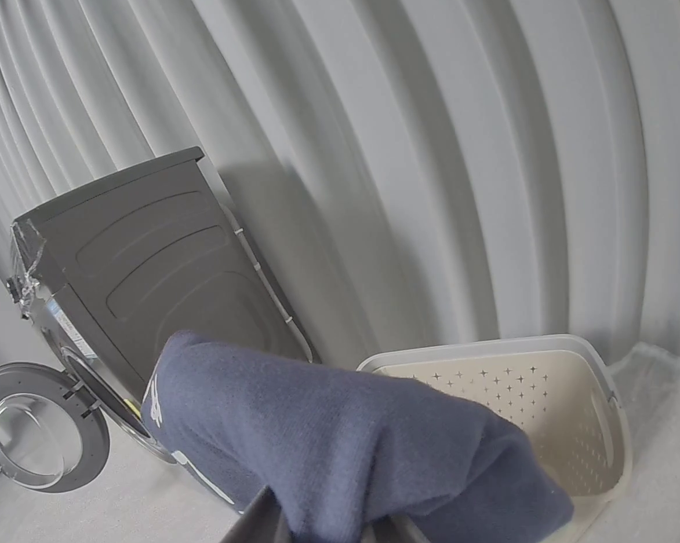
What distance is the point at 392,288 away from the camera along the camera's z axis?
79.0cm

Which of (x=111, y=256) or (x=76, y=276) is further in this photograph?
(x=111, y=256)

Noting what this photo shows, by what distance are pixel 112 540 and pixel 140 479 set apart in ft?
0.93

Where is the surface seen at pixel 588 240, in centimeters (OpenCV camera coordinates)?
(53.5, -8.1, 55.2)

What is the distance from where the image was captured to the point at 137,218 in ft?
1.49

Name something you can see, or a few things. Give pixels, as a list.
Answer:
- fabric [360,447]

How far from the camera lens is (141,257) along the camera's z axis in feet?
1.47

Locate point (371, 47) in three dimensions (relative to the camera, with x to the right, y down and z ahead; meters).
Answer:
(0.062, -0.409, 0.488)

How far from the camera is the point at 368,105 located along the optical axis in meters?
0.60

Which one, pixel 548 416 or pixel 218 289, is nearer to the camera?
pixel 548 416

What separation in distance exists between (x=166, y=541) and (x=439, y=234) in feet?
3.74

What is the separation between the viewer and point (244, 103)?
0.69 metres

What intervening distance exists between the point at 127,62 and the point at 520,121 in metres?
0.99

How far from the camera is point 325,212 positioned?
0.68 m

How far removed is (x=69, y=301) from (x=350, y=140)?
633 mm

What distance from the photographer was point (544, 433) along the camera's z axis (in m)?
0.45

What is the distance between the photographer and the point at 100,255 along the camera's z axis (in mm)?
387

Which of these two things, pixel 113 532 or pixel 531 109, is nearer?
pixel 531 109
